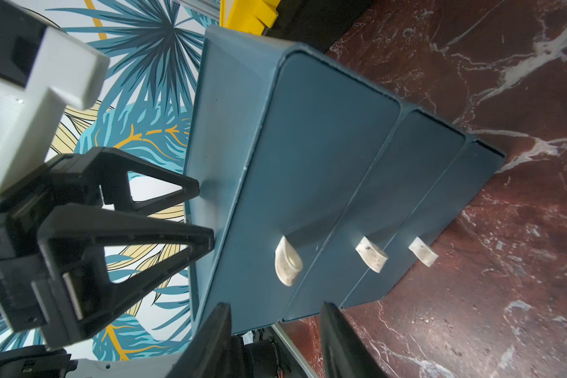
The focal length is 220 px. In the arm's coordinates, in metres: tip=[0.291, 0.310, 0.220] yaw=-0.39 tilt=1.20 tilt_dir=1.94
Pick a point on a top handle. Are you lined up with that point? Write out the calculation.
Top handle: pixel (288, 262)
Where the gripper would land if it went straight down: (477, 286)
Offset right in the picture ≈ -0.016 m
Offset up in the picture ≈ 0.020 m
Picture right, in the arm's axes = (cos(yaw), sin(yaw)) = (cos(-0.39), sin(-0.39)) = (0.925, -0.380)
Picture up, in the arm's axes = (-sin(yaw), cos(yaw)) = (0.380, 0.925)
Move = offset right × picture right + offset up × picture up = -0.016 × (0.925, -0.380) + 0.020 × (0.380, 0.925) = (-0.007, 0.025) m
Target = tip + move = (0.291, 0.310) + (-0.007, 0.025) = (0.284, 0.335) m
Length of the move = √((-0.007)² + 0.025²) = 0.026 m
Lined up (within 0.02 m)? 0.026 ≥ 0.02, so no
